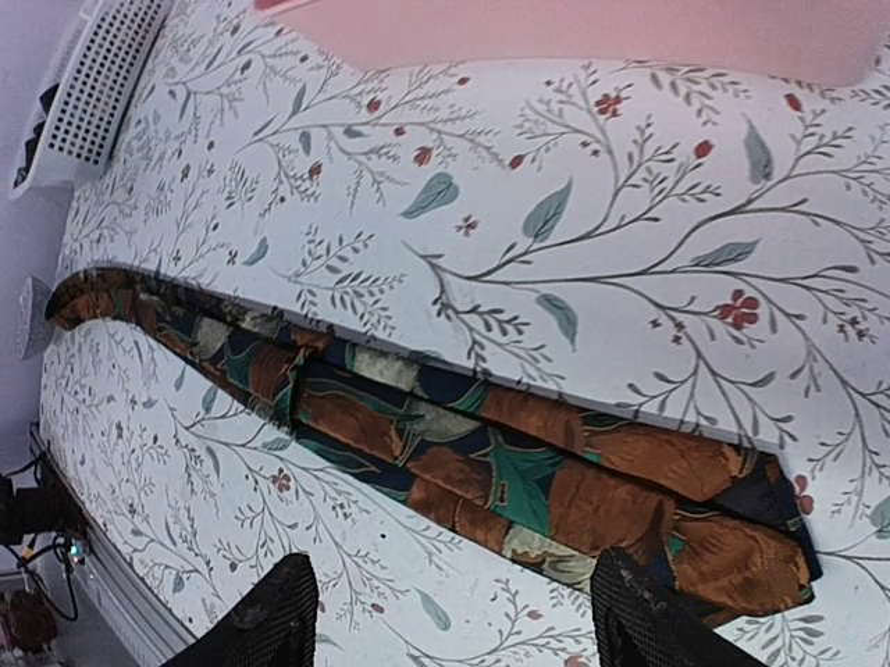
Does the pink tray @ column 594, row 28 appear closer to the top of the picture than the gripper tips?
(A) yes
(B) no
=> A
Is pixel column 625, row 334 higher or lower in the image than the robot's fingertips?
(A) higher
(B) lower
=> A
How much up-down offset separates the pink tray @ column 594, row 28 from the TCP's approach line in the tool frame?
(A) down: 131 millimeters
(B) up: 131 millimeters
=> B
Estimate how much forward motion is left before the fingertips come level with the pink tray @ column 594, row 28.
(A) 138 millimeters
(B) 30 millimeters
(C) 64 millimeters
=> A
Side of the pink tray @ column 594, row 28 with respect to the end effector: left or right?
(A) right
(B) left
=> A
